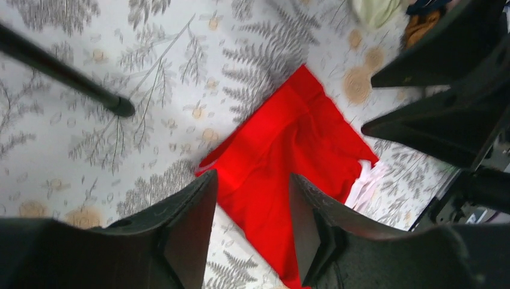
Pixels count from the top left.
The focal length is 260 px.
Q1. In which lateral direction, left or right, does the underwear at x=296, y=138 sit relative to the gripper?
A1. right

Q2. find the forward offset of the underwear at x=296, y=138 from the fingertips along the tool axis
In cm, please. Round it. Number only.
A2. 11

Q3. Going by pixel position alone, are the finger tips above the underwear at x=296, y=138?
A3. no

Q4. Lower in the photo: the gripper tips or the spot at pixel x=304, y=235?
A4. the spot at pixel x=304, y=235

